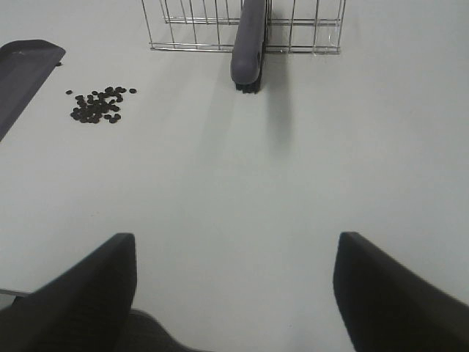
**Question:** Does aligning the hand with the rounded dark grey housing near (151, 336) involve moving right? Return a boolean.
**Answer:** false

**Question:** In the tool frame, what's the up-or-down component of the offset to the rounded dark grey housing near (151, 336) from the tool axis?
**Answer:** 0.184 meters down

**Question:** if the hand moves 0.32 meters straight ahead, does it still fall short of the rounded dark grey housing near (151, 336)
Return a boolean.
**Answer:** false

